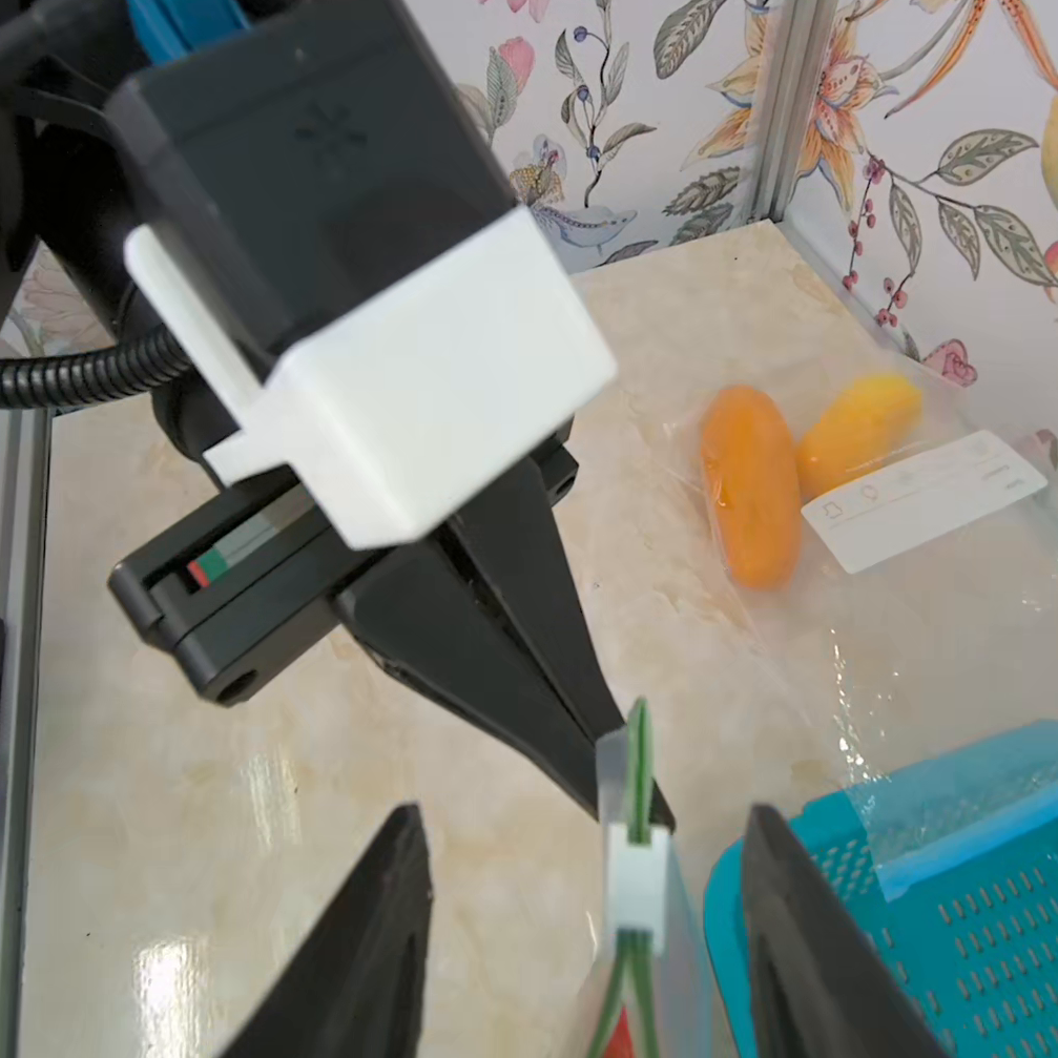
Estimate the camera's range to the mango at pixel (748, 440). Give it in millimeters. 499 millimeters.
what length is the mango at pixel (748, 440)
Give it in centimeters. 14.4 centimeters.
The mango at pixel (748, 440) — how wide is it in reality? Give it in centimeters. 6.1 centimeters.
